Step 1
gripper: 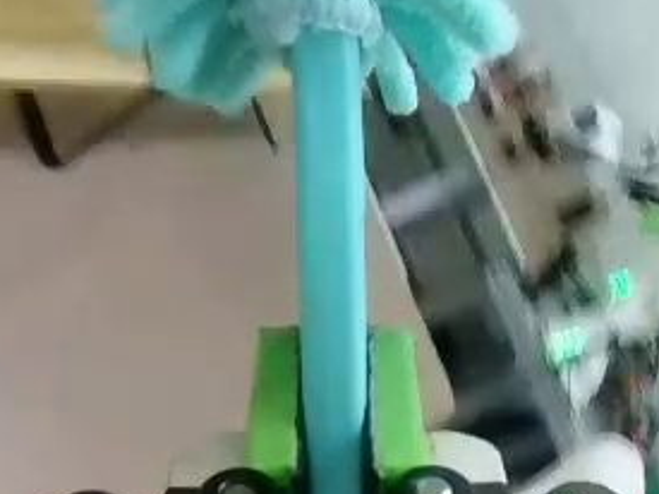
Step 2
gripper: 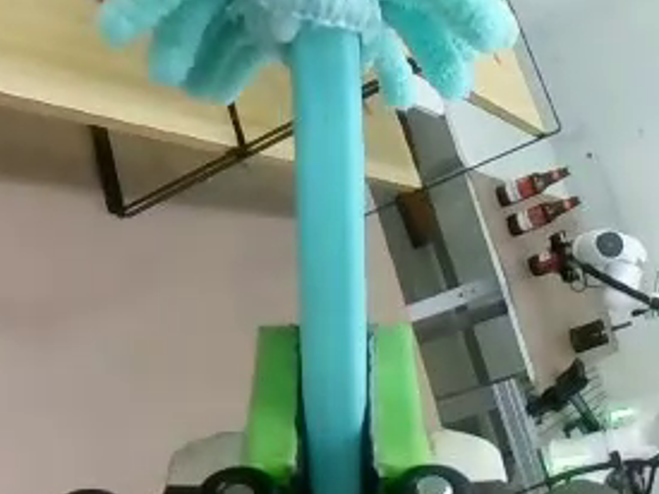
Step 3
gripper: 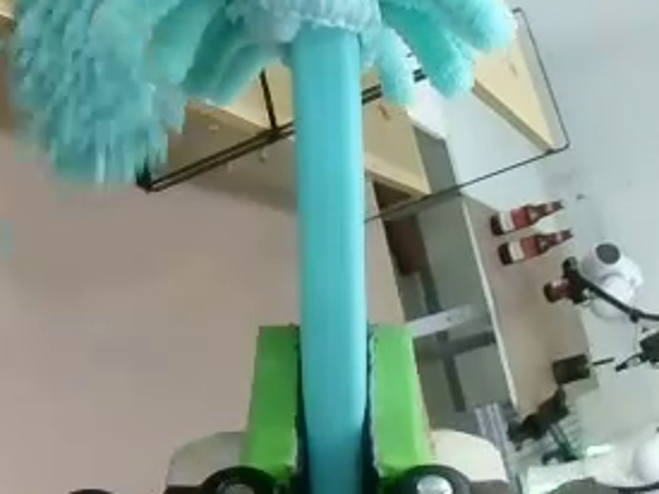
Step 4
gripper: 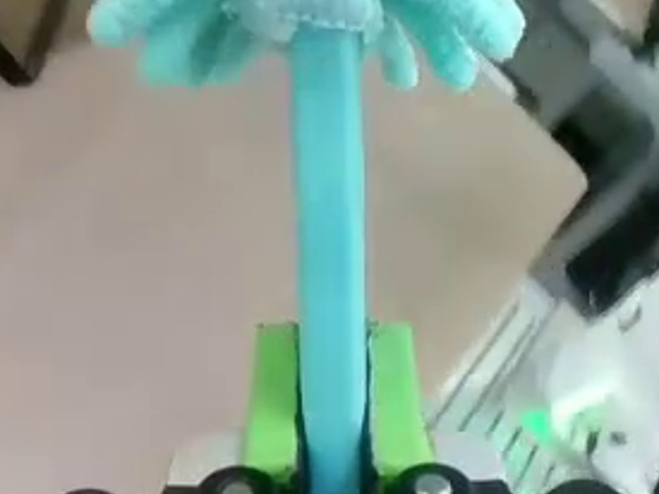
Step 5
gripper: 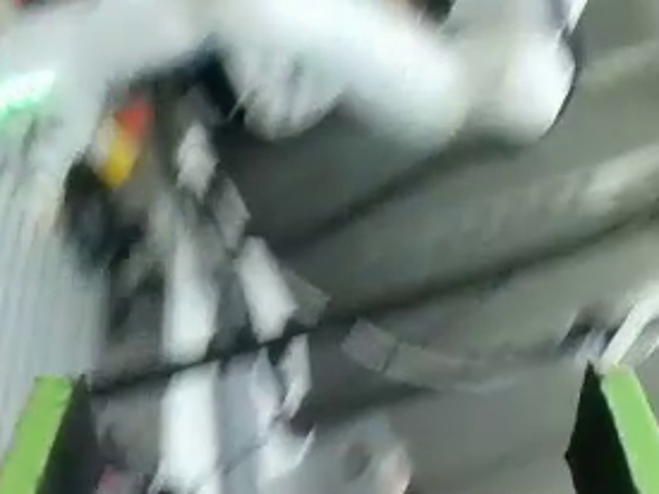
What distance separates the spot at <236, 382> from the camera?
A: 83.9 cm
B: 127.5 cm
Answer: B
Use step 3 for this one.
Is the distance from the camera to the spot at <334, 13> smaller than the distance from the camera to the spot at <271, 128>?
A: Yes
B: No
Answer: A
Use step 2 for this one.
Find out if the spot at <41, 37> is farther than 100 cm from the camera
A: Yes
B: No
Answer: B
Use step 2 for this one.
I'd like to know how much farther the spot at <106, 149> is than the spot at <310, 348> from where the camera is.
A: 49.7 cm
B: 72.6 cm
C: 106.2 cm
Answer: B
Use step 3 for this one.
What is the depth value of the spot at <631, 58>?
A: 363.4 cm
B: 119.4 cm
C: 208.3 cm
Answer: A
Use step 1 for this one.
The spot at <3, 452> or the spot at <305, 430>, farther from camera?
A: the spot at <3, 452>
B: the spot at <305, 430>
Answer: A
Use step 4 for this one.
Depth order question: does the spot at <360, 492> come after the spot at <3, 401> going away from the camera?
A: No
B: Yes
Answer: A
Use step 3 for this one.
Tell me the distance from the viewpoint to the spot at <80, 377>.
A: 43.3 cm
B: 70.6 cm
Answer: B
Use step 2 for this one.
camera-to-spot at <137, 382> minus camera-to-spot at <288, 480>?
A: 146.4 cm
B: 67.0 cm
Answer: B
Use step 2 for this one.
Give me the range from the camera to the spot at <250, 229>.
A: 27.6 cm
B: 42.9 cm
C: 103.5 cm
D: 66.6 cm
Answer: C
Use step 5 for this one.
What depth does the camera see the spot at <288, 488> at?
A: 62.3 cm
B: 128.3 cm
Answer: B
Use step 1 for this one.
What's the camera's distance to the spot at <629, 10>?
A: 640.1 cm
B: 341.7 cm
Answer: B
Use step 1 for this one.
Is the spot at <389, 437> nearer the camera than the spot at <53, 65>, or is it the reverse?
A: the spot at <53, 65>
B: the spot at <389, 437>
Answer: B
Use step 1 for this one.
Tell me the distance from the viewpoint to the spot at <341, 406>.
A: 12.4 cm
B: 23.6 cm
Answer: A
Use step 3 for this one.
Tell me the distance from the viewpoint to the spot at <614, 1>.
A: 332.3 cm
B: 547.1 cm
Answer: A
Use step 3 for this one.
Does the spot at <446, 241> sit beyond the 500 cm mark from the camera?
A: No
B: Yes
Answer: A
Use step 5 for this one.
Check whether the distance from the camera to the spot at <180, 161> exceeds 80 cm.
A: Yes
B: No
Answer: A
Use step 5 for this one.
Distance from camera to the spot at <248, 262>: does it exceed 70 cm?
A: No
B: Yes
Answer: B
